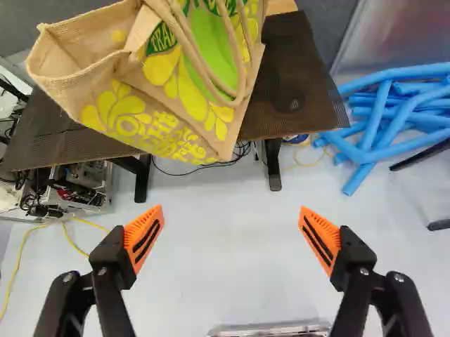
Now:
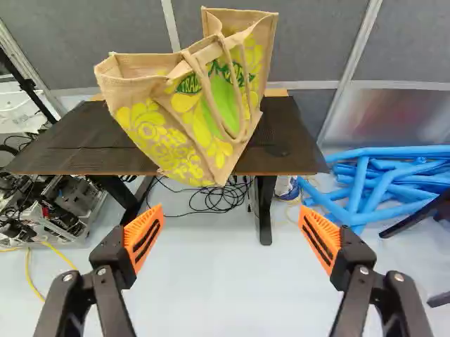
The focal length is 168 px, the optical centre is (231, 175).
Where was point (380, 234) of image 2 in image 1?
[390, 167]
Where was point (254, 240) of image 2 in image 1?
[264, 187]
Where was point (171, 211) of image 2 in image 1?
[180, 170]
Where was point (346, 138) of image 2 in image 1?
[369, 58]
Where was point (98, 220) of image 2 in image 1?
[115, 187]
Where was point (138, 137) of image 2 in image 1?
[121, 136]
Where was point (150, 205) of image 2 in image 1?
[159, 168]
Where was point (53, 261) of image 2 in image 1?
[89, 228]
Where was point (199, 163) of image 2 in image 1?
[198, 141]
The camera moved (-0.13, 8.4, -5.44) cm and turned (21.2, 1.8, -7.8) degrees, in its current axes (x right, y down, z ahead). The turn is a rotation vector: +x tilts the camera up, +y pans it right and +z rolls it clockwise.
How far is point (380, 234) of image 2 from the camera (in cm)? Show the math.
Same point in image 1: (390, 167)
Lens distortion: small
Corrected for the turn = (390, 167) rotated by (-21.2, -1.8, 7.8) degrees = (387, 253)
Shift in y = 253 - 234 = 19 px
Pixels from centre = 253 - 175 = 78 px
Depth = (focal length · move down - pixels from centre · move ahead) / shift = (168 · 8.4 - 78 · (-5.44)) / 19 = (1411.2 - (-424.32)) / 19 = 1835.52 / 19 = 96.6 cm
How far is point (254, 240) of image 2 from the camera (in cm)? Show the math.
Same point in image 1: (264, 187)
Lens distortion: small
Corrected for the turn = (264, 187) rotated by (-21.2, -1.8, 7.8) degrees = (255, 259)
Shift in y = 259 - 240 = 19 px
Pixels from centre = 259 - 175 = 84 px
Depth = (focal length · move down - pixels from centre · move ahead) / shift = (168 · 8.4 - 84 · (-5.44)) / 19 = (1411.2 - (-456.96)) / 19 = 1868.16 / 19 = 98.3 cm
